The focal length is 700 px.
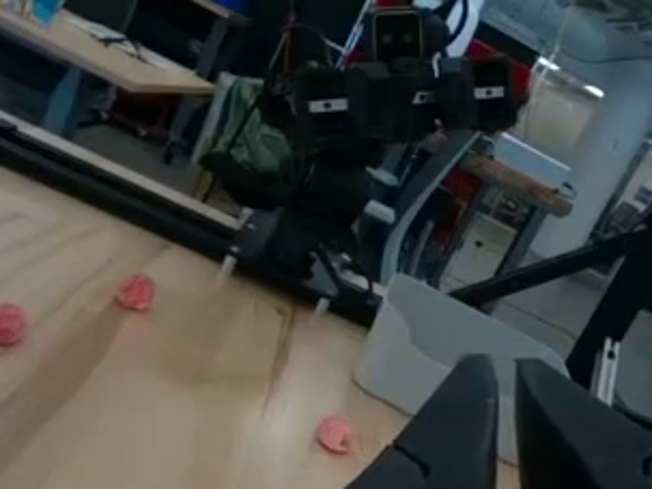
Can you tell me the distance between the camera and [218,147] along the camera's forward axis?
3647 mm

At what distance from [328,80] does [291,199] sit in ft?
0.686

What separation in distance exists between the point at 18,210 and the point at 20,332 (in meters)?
0.230

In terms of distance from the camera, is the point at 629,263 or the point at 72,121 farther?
the point at 72,121

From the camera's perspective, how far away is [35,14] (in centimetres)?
220.2

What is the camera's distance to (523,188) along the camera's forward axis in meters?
2.591

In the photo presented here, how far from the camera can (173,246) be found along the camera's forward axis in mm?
756

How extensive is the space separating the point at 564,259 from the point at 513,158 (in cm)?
189.1

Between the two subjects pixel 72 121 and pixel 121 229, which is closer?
pixel 121 229

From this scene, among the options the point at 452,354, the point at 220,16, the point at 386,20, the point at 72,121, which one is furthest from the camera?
the point at 220,16

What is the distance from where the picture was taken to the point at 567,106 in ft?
16.159

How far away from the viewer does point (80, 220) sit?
2.348 ft

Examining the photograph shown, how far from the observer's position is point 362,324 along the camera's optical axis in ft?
2.570

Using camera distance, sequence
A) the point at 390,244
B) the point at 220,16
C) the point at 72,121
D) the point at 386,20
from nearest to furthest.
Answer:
1. the point at 386,20
2. the point at 390,244
3. the point at 72,121
4. the point at 220,16

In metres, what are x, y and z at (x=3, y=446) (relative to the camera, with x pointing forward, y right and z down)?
(0.379, -0.162, 0.104)

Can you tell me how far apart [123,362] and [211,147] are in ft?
10.725

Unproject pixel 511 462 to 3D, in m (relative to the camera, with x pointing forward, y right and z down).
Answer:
(0.583, 0.161, 0.190)

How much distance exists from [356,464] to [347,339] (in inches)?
9.20

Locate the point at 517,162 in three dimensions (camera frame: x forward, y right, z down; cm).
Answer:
(258.1, 72.8, -31.1)

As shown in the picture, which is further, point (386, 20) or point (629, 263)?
point (629, 263)

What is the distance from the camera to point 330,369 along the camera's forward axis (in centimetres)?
63.5

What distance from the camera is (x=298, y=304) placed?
29.77 inches

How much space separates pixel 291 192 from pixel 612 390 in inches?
16.30
